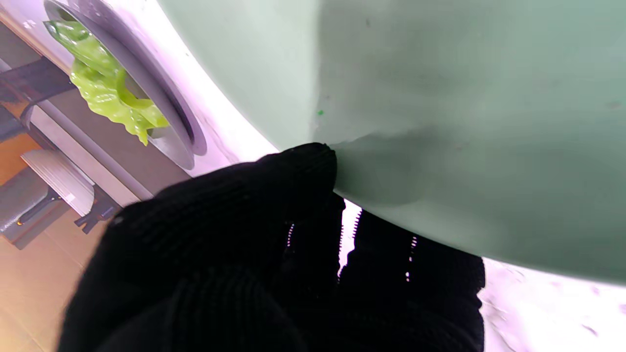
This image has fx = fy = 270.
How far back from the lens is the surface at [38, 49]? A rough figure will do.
53 cm
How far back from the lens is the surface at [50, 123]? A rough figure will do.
47 cm
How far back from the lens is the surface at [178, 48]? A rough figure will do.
17 cm
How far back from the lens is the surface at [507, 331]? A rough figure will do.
14 cm
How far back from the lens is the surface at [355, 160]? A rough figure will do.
10 cm
